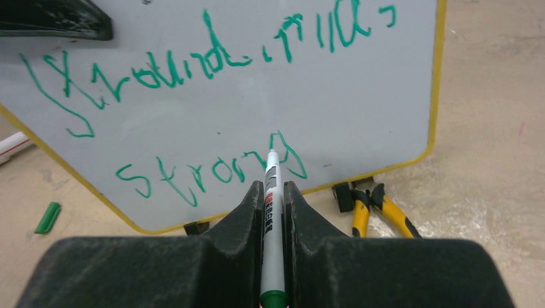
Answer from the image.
Tell me the distance from the camera to the spot at column 104, row 162. Give it in cm. -> ~22.8 centimeters
Tell me the distance from the camera to the spot at column 164, row 192. Give it in cm. -> ~25.5 centimeters
Tell me the distance from the camera to the spot at column 144, row 125. Give it in cm. -> ~21.0 centimeters
Tell me the distance from the camera to the spot at column 311, row 104. Give it in cm. -> ~20.7 centimeters
